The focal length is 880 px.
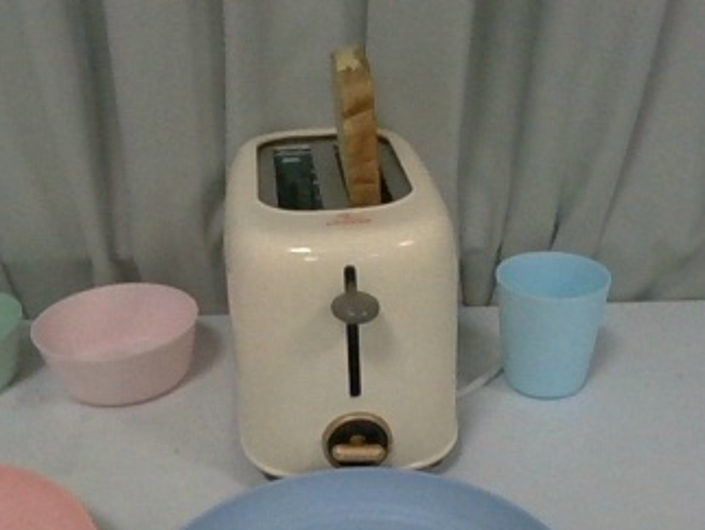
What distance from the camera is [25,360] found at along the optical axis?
2.153ft

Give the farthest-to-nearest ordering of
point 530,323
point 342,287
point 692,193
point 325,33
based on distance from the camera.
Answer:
point 692,193 > point 325,33 > point 530,323 > point 342,287

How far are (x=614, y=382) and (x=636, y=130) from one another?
0.182 m

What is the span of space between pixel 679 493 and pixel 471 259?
0.252 metres

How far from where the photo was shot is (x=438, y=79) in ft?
1.979

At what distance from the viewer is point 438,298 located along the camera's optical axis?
1.538 ft

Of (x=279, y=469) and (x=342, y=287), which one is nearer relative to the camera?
(x=342, y=287)

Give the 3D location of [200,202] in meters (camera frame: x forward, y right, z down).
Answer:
(0.659, -0.113, -0.045)

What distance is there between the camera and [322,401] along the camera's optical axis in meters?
0.473

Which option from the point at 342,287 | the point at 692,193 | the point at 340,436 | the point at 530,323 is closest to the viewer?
the point at 342,287

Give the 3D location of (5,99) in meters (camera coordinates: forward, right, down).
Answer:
(0.622, -0.243, -0.115)

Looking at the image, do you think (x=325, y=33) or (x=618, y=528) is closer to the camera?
(x=618, y=528)

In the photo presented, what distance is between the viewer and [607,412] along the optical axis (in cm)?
57.6

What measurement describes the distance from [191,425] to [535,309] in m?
0.238

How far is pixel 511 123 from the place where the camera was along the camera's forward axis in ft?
2.104

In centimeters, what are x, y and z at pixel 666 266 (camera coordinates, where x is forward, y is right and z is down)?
(70.3, 25.1, 0.2)

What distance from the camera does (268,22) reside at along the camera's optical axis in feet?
1.979

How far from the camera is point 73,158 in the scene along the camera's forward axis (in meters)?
0.631

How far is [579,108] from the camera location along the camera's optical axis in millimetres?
625

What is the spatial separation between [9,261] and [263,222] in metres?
0.312

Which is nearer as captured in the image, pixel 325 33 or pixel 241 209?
pixel 241 209

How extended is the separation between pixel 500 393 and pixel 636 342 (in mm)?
131

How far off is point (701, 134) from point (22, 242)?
20.24 inches
